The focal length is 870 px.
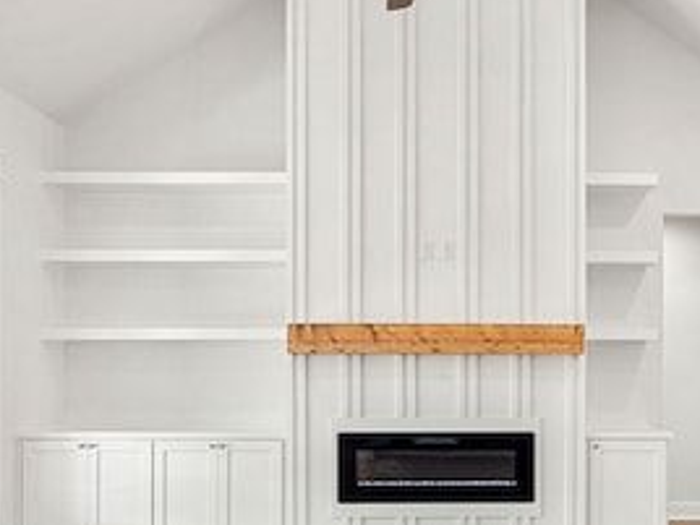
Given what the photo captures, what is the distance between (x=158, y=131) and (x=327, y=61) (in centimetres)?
139

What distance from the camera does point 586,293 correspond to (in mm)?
5575

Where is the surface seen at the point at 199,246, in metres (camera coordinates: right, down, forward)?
(-0.96, -0.08, 5.97)

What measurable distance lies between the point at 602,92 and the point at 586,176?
37.5 inches

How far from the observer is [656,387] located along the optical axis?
18.0 ft

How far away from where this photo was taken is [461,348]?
5.00 meters

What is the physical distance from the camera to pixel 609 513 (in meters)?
4.96

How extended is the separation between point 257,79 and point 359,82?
1.02 meters

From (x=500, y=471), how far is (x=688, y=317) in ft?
9.45

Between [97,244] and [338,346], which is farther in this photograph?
[97,244]

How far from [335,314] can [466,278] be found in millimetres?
796

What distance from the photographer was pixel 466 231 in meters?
5.16

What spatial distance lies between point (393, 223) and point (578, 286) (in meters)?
1.15

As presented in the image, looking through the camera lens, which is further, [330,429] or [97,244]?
[97,244]

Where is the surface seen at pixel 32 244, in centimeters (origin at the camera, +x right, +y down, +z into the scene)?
(-192, -8, 572)

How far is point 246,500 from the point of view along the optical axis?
517 centimetres

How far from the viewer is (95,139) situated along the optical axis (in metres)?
6.18

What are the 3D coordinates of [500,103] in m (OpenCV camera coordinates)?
(0.90, -0.93, 5.24)

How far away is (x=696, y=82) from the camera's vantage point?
5.87 metres

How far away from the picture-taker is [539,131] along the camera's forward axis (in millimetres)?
5193
